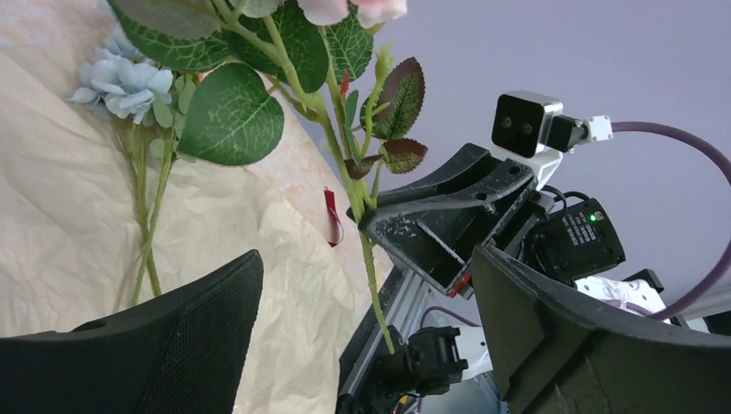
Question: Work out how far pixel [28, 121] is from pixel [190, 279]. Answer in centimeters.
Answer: 21.8 cm

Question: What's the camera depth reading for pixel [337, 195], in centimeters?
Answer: 76.0 cm

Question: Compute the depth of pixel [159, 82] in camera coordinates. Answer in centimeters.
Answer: 42.0 cm

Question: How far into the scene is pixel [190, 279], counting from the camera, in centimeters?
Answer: 42.4 cm

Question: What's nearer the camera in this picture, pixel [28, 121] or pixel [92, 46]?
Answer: pixel [28, 121]

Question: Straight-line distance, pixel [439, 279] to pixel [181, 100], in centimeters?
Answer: 39.0 cm

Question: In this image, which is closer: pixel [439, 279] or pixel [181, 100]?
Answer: pixel [439, 279]

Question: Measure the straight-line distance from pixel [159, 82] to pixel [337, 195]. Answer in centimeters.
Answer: 39.9 cm

